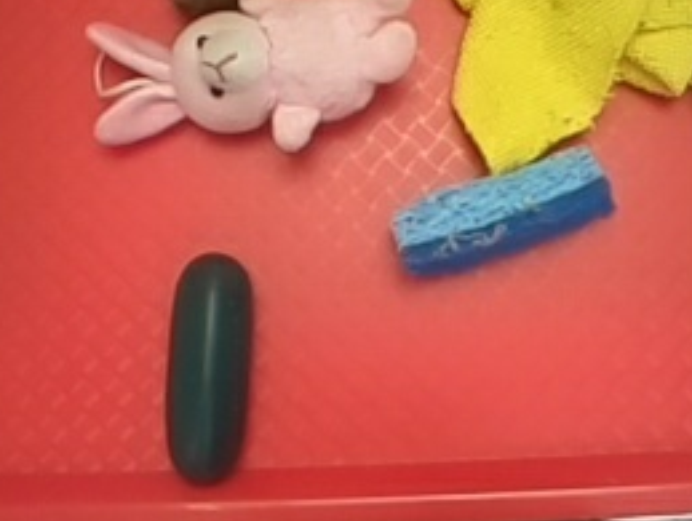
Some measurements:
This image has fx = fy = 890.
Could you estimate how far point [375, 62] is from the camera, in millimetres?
approximately 261 mm

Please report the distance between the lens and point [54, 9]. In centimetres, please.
approximately 30.4 cm

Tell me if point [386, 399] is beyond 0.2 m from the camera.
yes

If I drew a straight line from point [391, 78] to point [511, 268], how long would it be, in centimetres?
approximately 7.2 cm

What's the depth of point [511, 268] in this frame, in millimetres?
approximately 283 mm

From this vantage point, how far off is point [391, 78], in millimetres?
approximately 265 mm

